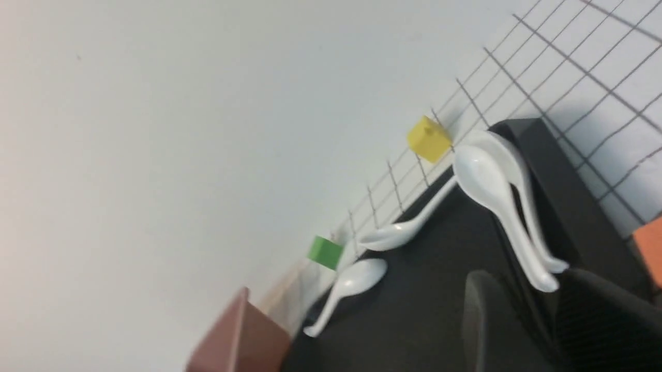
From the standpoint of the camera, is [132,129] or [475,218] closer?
[475,218]

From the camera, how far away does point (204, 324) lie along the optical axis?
831mm

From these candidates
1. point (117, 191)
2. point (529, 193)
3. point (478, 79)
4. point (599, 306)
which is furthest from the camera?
point (117, 191)

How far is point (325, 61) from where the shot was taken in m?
0.593

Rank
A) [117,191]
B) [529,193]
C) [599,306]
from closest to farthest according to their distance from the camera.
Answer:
[599,306], [529,193], [117,191]

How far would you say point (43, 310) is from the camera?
2.651 feet

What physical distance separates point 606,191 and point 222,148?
1.560 feet

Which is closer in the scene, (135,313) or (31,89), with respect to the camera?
(31,89)

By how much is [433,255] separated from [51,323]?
723mm

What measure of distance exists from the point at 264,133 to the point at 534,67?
0.344m

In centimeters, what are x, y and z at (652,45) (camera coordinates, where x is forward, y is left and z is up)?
(34.9, -23.9, 10.7)

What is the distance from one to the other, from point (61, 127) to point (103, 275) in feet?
0.860

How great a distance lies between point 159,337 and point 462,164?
0.672m

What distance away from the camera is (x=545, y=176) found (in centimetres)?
34.7

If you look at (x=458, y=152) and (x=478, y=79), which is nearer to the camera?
(x=458, y=152)

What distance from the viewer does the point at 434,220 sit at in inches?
18.27

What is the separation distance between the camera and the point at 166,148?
64.9cm

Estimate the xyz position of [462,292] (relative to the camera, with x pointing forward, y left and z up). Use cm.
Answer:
(38.7, -10.8, -8.6)

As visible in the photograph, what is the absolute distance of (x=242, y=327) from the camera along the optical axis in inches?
22.20

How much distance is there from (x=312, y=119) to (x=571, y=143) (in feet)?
1.117

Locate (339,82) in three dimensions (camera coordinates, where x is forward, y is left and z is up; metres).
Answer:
(0.606, -0.010, 0.138)

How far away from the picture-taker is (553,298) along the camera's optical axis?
11.3 cm

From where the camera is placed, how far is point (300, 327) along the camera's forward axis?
1.993 feet
